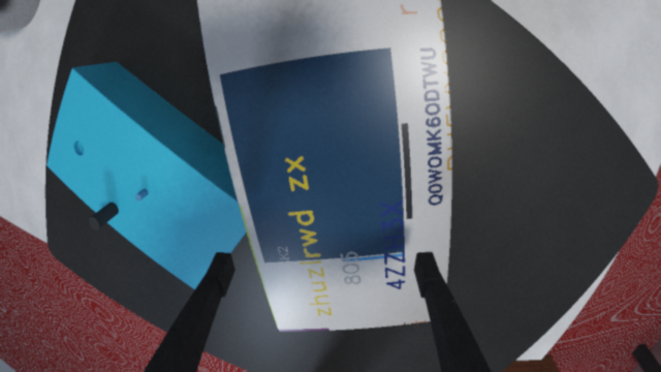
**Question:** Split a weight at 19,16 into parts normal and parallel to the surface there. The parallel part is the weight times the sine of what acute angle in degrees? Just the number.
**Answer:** 85

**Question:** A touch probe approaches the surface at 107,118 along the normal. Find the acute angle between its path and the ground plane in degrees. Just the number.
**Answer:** 90

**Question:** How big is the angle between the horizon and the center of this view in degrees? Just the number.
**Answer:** 67

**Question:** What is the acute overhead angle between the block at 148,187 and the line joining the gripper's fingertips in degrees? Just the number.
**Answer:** 39

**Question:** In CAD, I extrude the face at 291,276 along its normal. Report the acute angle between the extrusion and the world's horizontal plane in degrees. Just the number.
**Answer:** 90

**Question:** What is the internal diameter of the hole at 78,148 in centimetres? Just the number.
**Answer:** 1.1

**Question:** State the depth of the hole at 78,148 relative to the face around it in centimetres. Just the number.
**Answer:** 0.5

